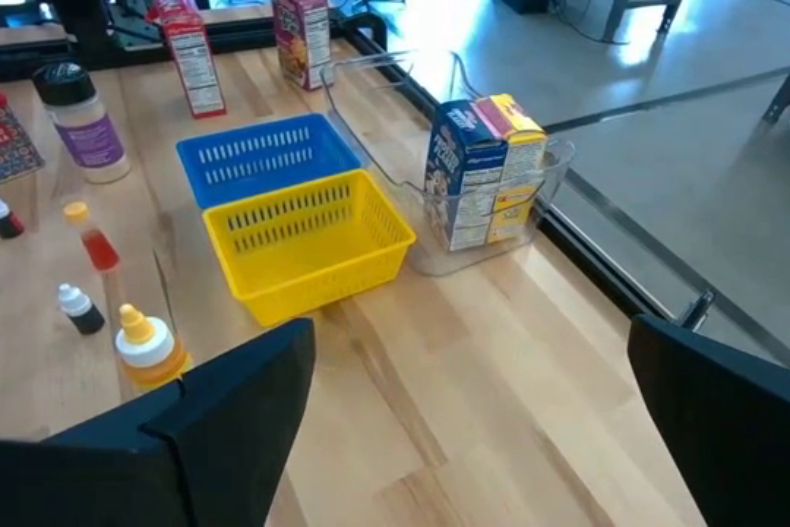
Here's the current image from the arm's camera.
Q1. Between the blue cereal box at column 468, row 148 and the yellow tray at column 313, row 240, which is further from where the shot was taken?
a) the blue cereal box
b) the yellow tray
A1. b) the yellow tray

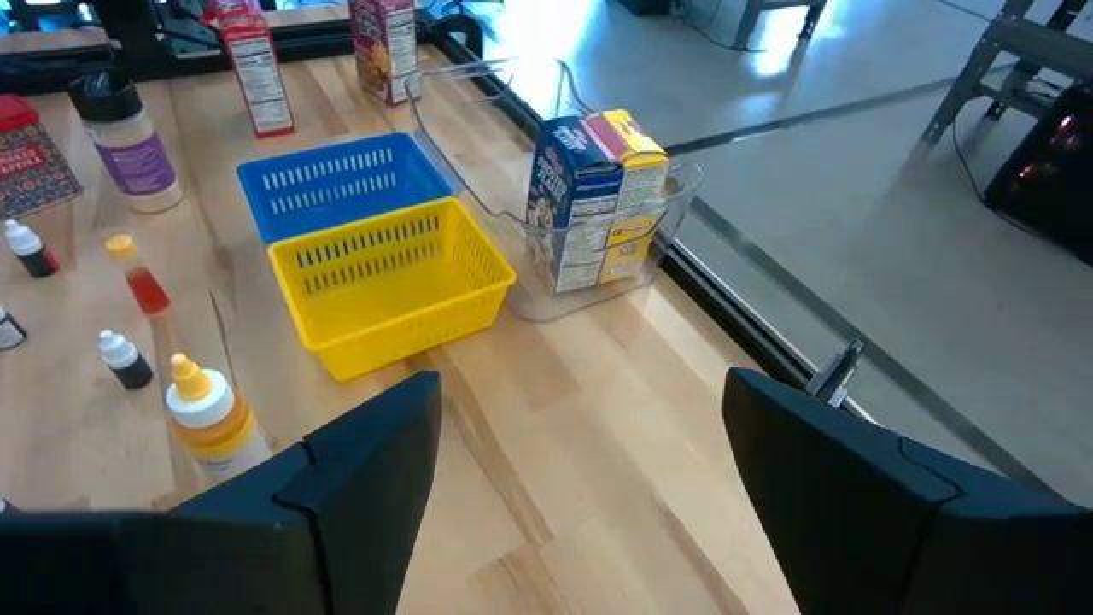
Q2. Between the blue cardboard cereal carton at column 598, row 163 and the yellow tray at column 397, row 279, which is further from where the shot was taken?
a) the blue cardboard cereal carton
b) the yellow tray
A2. b) the yellow tray

